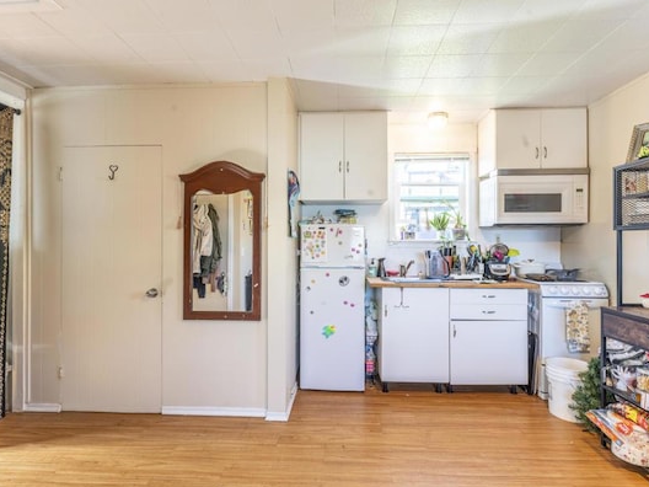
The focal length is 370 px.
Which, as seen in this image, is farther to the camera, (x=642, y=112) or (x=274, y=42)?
(x=642, y=112)

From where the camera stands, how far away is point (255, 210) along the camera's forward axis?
106 inches

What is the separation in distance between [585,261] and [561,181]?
74 cm

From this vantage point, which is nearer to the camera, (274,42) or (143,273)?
(274,42)

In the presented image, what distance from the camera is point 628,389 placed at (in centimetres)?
222

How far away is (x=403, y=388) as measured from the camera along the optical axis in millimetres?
3283

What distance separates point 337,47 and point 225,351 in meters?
2.18

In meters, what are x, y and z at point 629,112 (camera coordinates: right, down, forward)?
(2.26, -0.97, 2.84)

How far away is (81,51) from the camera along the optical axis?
222 cm

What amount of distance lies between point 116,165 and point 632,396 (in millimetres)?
3655

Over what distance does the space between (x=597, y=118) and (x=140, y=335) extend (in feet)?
13.3

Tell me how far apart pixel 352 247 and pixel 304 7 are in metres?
1.82

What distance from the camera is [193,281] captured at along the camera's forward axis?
8.83 feet

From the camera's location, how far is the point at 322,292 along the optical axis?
3.15 metres

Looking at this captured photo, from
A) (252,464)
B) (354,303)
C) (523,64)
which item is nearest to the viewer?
(252,464)

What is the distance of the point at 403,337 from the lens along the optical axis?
318 centimetres

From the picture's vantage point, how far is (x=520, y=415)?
281cm

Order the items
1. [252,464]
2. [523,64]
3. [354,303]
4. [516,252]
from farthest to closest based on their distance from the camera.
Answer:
[516,252] → [354,303] → [523,64] → [252,464]

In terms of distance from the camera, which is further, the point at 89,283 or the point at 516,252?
the point at 516,252

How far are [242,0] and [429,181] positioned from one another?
2605 millimetres

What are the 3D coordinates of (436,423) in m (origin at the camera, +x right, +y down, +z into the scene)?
(0.79, 1.27, 2.66)

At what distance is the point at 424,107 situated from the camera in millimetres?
3282

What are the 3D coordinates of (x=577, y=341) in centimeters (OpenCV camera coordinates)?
(199, 77, 302)
